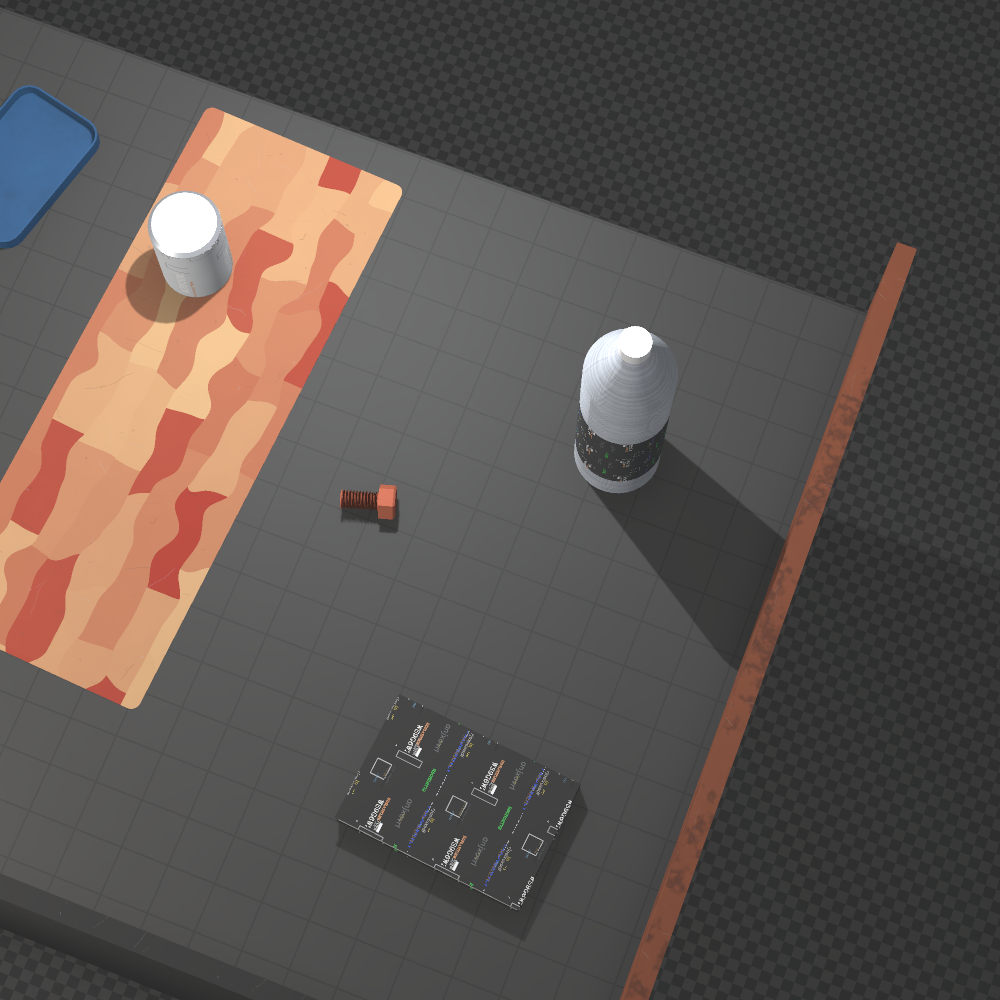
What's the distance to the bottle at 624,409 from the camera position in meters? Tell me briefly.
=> Looks like 2.0 meters.
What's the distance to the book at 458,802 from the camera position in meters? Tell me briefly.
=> Looks like 2.1 meters.
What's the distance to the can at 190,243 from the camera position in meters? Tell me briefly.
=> Looks like 2.2 meters.
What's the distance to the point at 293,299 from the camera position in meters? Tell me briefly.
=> Looks like 2.3 meters.
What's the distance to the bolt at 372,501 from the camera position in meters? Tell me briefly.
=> Looks like 2.2 meters.
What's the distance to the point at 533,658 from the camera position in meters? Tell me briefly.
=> Looks like 2.2 meters.
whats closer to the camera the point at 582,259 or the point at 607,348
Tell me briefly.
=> The point at 607,348, by the look of it.
